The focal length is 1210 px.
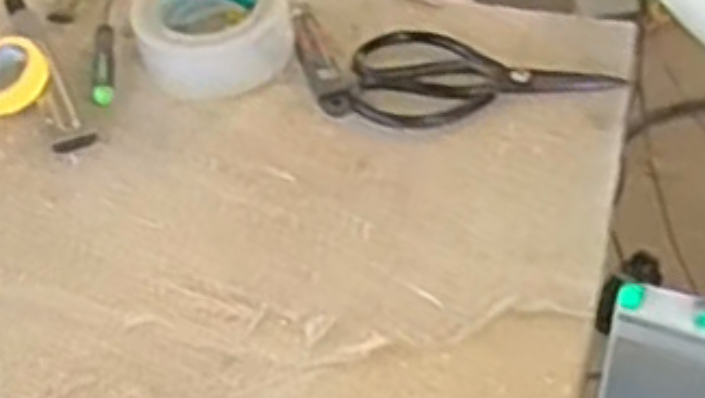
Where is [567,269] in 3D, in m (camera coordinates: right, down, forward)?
(0.130, 0.042, 0.744)

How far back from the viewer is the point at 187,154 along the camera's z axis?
818mm

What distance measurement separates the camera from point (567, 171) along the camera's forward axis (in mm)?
807

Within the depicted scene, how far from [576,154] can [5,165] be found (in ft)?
1.273

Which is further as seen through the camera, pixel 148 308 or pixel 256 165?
pixel 256 165

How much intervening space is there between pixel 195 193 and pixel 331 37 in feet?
0.588

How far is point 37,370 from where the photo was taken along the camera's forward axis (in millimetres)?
703

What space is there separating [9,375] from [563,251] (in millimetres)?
341

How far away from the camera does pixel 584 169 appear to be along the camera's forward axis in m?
0.809

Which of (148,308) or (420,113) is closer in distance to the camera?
(148,308)

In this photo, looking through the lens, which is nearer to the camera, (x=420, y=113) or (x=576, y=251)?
(x=576, y=251)

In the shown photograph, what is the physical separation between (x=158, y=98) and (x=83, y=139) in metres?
0.063

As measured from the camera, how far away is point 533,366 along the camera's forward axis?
2.277 feet

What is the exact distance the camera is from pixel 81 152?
2.722 feet

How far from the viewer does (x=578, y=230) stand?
0.768 metres

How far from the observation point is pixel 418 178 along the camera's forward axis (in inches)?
31.72

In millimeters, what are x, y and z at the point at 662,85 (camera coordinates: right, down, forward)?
(466, -171, 1844)

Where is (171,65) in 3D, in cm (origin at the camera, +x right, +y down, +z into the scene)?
(-12.9, -9.5, 86.1)

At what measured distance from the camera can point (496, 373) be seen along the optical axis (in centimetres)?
69.3

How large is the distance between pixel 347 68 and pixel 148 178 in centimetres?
16.8

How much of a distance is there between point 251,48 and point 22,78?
0.541 ft
